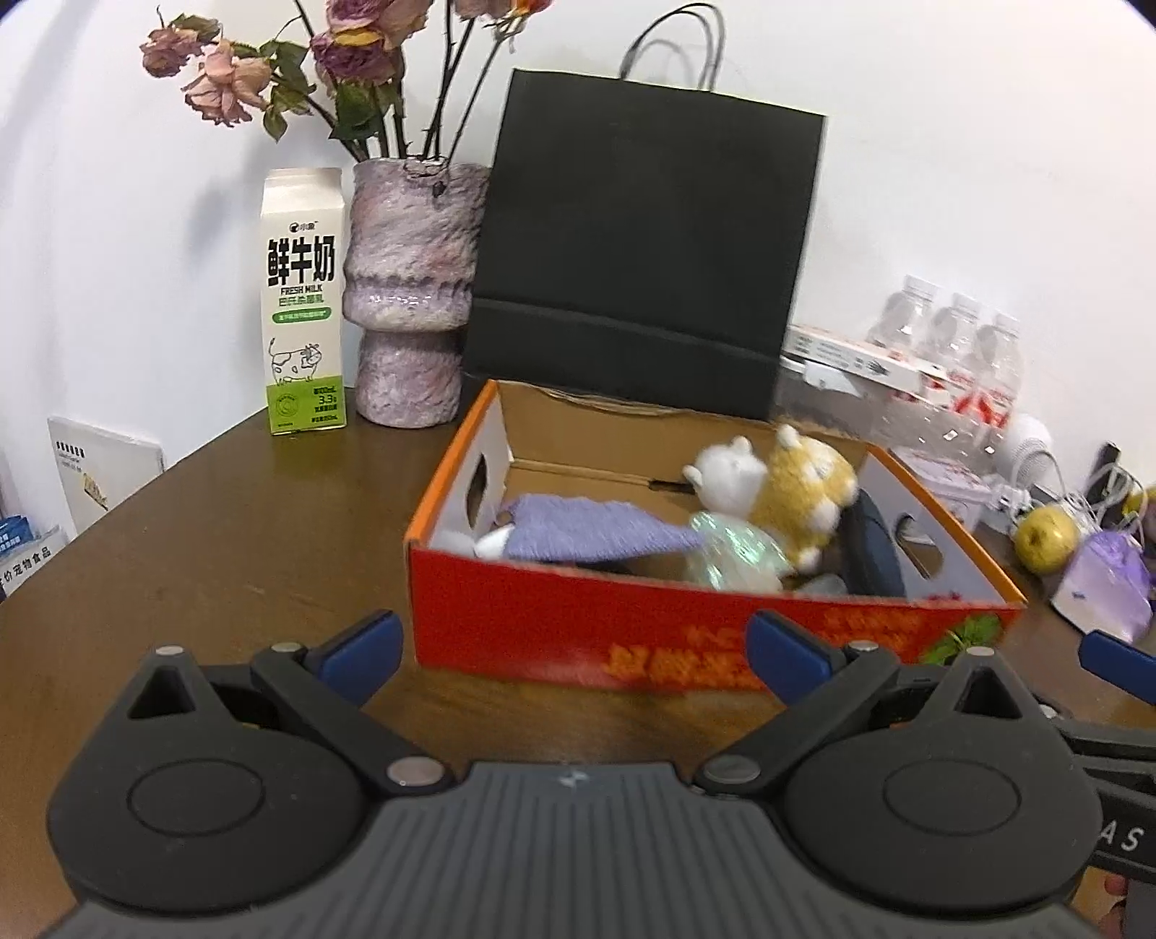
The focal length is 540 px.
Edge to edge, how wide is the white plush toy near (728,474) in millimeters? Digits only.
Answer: 51
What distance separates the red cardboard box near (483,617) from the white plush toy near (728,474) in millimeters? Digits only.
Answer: 210
